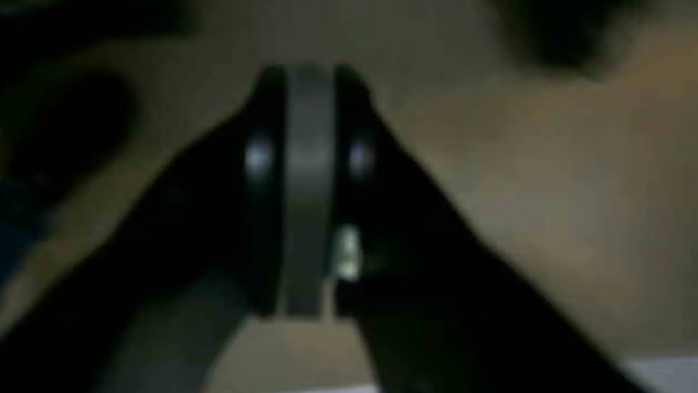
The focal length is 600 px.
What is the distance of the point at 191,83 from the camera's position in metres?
0.758

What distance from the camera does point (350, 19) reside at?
701 millimetres

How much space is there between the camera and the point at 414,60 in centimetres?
72.9

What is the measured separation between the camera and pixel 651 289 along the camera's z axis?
0.939 m

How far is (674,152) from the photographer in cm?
80.1

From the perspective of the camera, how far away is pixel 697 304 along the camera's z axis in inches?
37.53

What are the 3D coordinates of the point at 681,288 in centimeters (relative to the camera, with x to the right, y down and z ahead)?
(48.3, 13.1, 93.6)

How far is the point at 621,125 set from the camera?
779mm

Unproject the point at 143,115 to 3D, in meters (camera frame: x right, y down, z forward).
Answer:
(-0.280, -0.110, 0.786)

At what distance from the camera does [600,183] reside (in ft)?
2.726

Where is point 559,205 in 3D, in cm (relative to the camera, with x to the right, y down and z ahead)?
(28.5, 1.0, 85.4)

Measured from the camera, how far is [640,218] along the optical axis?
2.832 ft
